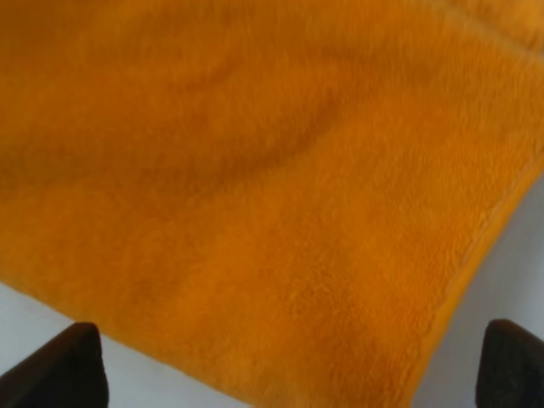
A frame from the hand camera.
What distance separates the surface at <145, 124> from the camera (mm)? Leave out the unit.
191
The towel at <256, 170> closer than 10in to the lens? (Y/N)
Y
